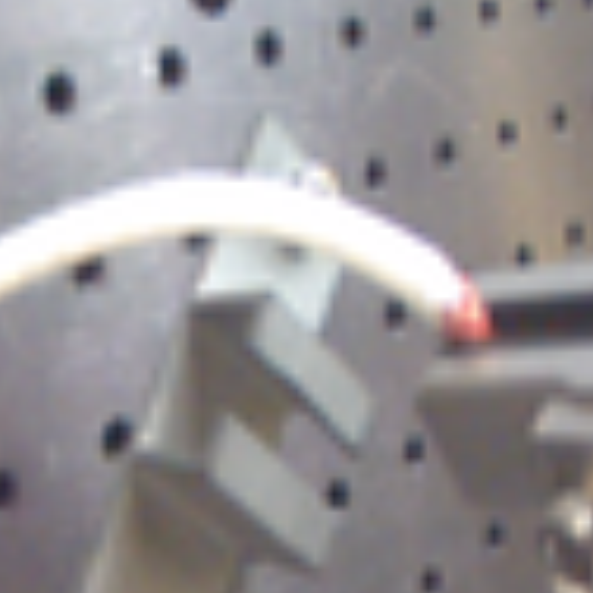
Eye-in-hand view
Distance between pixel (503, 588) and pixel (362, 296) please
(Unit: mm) about 74 mm
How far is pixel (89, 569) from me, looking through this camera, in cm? about 17.0 cm
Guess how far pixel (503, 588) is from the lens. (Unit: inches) about 9.6 in
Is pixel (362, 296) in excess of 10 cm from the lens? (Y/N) Y
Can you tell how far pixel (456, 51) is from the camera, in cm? about 23.7 cm
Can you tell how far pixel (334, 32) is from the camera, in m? about 0.212 m
